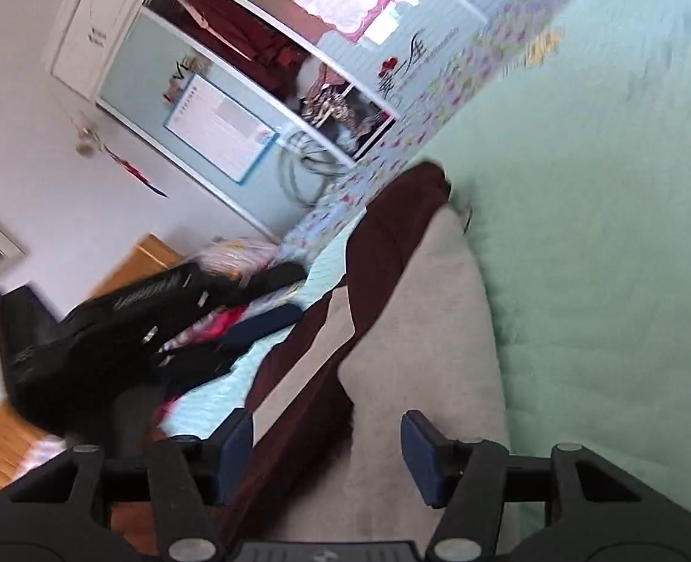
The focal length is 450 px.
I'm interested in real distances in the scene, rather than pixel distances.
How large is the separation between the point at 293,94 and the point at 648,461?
2.537m

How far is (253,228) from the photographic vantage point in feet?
8.971

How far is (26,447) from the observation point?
1.103 meters

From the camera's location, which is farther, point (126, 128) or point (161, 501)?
point (126, 128)

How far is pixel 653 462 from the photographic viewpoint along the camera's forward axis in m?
0.086

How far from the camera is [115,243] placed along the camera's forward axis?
6.581 ft

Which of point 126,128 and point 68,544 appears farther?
point 126,128

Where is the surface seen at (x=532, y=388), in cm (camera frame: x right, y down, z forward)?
(6.6, 3.7, 14.6)

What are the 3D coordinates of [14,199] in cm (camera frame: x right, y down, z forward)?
(-158.4, -42.6, 172.2)

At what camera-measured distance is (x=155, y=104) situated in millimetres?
2414

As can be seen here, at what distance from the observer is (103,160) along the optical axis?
2239 millimetres

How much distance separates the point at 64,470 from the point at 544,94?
403 mm

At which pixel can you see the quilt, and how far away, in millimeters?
(659, 220), 137 millimeters

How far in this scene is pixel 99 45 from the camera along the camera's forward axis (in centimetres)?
221.5

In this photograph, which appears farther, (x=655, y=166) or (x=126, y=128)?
(x=126, y=128)

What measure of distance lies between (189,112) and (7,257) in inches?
52.78

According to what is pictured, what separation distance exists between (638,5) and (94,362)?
0.481 metres

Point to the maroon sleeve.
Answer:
(387,244)

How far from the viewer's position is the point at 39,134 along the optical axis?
2.021 metres
